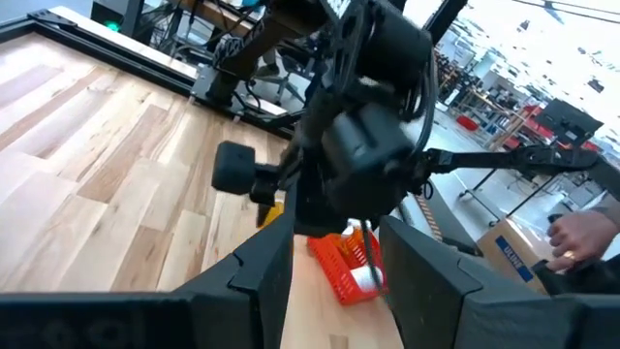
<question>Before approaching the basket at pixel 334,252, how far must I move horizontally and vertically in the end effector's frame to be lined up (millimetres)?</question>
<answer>Move the gripper 24 mm to the right and 223 mm down.</answer>
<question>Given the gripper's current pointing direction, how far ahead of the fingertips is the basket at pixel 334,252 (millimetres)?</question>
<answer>327 mm ahead.</answer>
